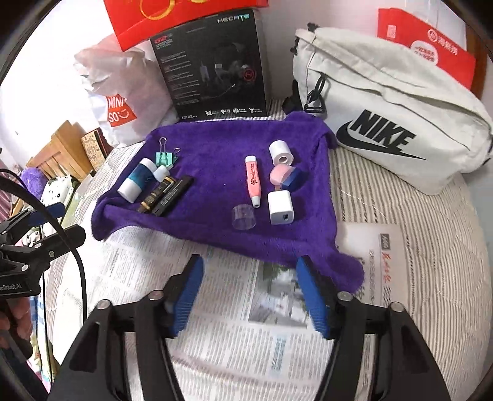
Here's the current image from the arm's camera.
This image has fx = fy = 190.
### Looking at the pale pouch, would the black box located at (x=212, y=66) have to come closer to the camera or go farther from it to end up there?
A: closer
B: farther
A

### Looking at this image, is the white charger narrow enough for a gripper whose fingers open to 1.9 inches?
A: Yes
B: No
A

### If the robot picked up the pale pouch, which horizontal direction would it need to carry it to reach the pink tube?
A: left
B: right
A

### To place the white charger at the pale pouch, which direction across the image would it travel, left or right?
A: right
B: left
A

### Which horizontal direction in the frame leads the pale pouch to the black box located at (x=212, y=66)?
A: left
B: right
A

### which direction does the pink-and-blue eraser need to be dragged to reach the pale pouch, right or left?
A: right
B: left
A

